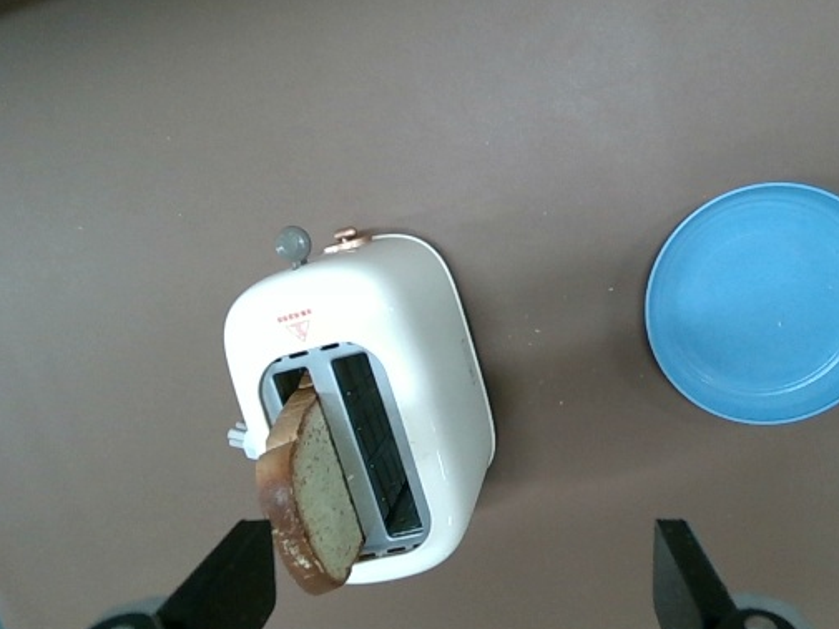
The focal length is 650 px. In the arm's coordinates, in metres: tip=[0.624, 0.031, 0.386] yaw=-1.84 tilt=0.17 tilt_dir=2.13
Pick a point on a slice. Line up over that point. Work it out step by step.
Slice: at (311, 492)
Going straight down, the gripper lands at: (547, 265)
Offset right in the picture ≈ -0.127 m
Offset up in the picture ≈ -0.097 m
Picture right, in the arm's axes = (cos(yaw), sin(yaw)) = (cos(-1.84), sin(-1.84)) = (-0.266, -0.964)
Picture up, in the arm's axes = (-sin(yaw), cos(yaw)) = (0.964, -0.266)
Move = offset right × picture right + offset up × picture up = -0.127 × (-0.266, -0.964) + (-0.097) × (0.964, -0.266) = (-0.060, 0.148) m
Target = tip + move = (0.624, 0.031) + (-0.060, 0.148) = (0.564, 0.179) m
Length of the move = √((-0.060)² + 0.148²) = 0.160 m
Lined up to begin with (within 0.02 m)? 0.160 ≥ 0.02, so no
